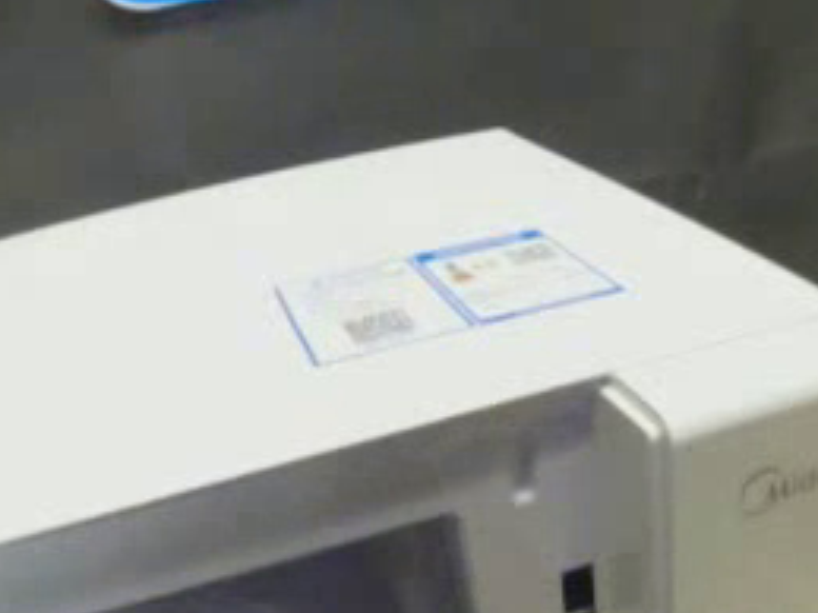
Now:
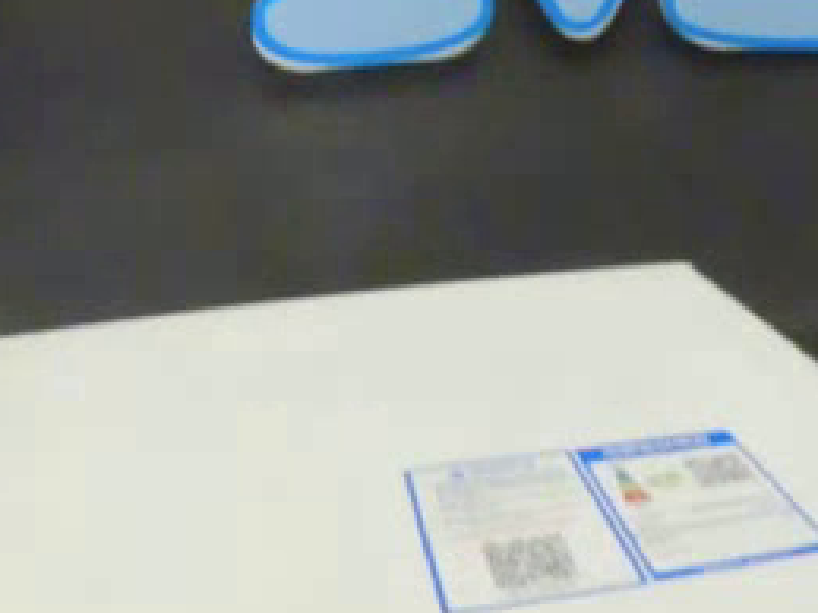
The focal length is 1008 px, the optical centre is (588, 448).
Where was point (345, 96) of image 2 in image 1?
[188, 27]
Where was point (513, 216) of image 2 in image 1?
[346, 116]
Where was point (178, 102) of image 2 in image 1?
[37, 50]
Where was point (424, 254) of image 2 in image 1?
[272, 158]
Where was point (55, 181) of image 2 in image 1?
out of view
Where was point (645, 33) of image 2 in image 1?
out of view
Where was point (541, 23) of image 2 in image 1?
out of view
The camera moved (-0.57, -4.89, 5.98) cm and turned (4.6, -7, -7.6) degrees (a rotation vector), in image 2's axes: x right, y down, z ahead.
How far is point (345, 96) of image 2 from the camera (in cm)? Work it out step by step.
Same point in image 1: (188, 27)
Lens distortion: too large to triangulate
Depth by eye ≈ 46.7 cm
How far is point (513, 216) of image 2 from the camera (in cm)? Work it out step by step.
Same point in image 1: (346, 116)
Lens distortion: too large to triangulate
Depth by eye ≈ 52.2 cm
